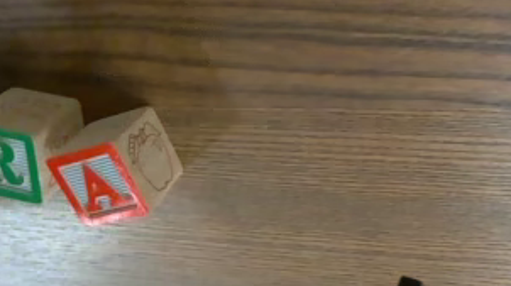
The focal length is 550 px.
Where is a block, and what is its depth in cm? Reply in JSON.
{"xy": [115, 168], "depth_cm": 18.9}
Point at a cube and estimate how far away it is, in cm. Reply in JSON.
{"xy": [21, 126], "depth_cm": 19.3}
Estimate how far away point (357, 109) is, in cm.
19.7
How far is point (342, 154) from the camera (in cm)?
20.6
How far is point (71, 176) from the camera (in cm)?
19.3
